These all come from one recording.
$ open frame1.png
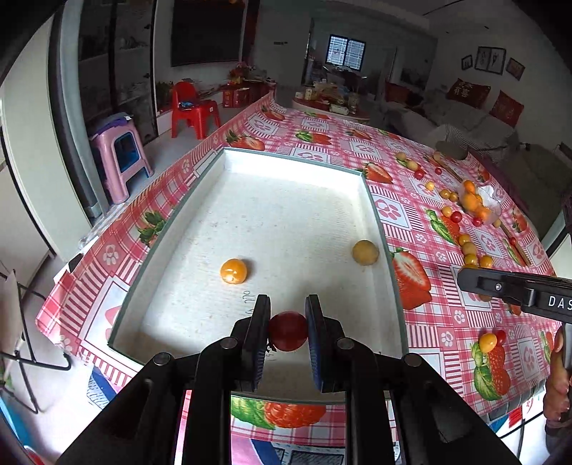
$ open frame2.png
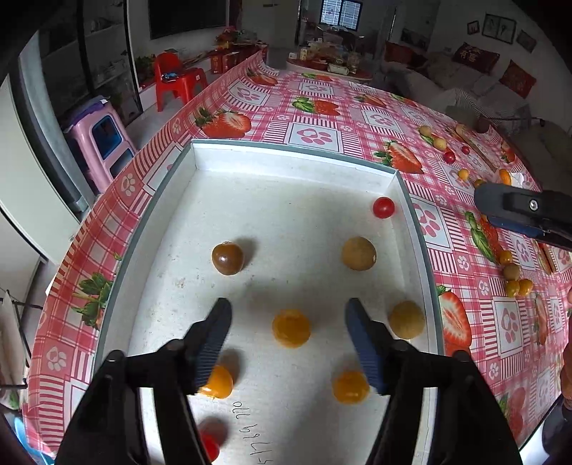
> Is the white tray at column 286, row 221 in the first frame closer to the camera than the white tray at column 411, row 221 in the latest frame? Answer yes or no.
no
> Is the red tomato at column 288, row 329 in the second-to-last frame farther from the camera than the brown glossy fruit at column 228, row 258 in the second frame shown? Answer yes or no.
no
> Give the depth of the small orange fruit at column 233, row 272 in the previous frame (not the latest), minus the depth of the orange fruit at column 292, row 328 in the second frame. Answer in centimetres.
5.7 centimetres
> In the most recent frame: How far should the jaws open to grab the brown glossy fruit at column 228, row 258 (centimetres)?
2.1 centimetres
